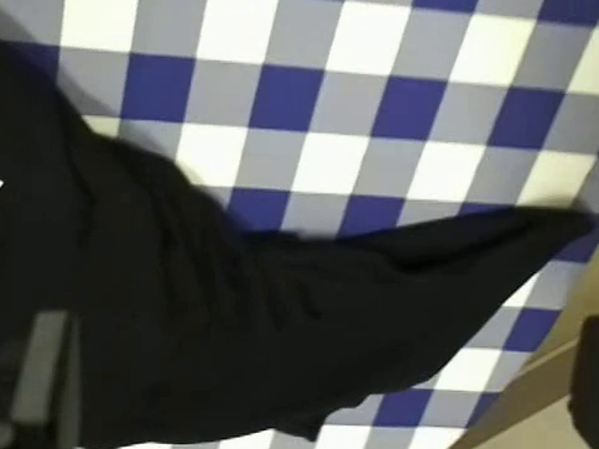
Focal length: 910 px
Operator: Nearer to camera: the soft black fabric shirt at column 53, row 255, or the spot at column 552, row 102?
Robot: the soft black fabric shirt at column 53, row 255
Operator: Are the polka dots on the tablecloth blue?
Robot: No polka dots; it's checkered
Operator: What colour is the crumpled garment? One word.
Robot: Black
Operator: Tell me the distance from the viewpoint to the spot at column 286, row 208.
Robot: 61.5 centimeters
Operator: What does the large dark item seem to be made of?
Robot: Soft fabric
